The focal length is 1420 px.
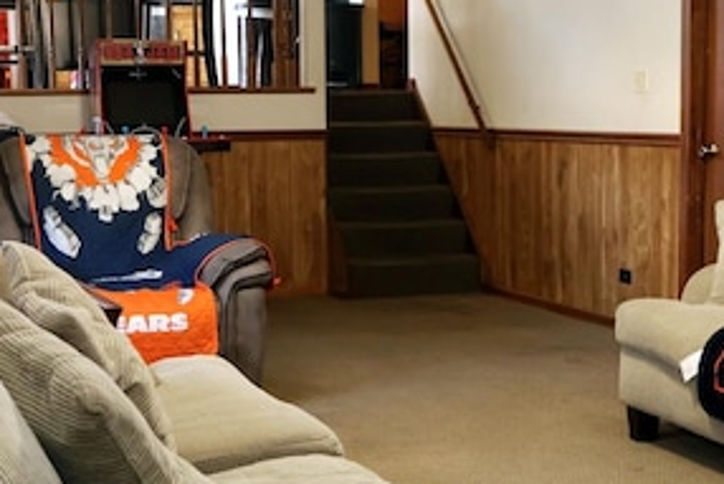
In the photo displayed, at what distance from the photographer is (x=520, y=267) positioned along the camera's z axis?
8.11 meters

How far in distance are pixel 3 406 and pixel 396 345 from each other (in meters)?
4.67

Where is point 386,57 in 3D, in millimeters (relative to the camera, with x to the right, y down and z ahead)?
(192, -1410, 10995)

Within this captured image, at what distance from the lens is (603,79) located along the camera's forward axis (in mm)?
7120

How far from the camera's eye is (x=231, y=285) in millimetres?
5231

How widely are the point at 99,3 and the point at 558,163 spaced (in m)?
2.64

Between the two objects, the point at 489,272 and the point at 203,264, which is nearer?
the point at 203,264

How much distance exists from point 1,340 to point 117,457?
27 cm

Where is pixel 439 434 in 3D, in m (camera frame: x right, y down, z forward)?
(0.27, 0.66, 4.86)

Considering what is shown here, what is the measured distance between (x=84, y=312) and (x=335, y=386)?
2.89 metres

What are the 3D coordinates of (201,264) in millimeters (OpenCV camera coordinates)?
(-596, 88, 5389)

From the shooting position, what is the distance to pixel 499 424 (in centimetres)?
500

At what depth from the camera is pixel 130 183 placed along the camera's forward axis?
5.90m

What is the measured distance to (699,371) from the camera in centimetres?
419

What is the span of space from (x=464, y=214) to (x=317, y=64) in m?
1.29

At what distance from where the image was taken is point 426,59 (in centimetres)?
938

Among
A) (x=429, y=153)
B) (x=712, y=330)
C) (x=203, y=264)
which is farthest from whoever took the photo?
(x=429, y=153)

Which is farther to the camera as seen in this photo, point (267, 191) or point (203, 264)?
point (267, 191)

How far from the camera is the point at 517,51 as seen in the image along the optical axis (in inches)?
317

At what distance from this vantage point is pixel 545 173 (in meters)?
7.75

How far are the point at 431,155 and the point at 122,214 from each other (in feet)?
11.6

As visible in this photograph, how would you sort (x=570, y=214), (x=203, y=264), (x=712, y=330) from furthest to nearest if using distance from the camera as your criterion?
(x=570, y=214), (x=203, y=264), (x=712, y=330)
